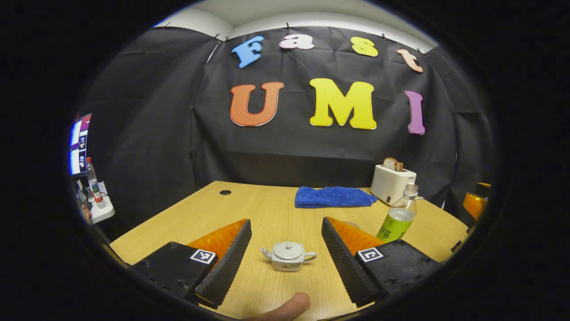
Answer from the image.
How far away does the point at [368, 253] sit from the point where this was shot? Roughly 6.0 cm from the viewpoint.
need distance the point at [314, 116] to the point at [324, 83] Around 22.2 cm, point to point.
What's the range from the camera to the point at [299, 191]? I'd say 57.0 cm.
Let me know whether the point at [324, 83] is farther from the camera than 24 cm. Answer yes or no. yes
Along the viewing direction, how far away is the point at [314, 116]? 62.9 cm or so.
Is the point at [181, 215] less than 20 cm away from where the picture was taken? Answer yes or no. no
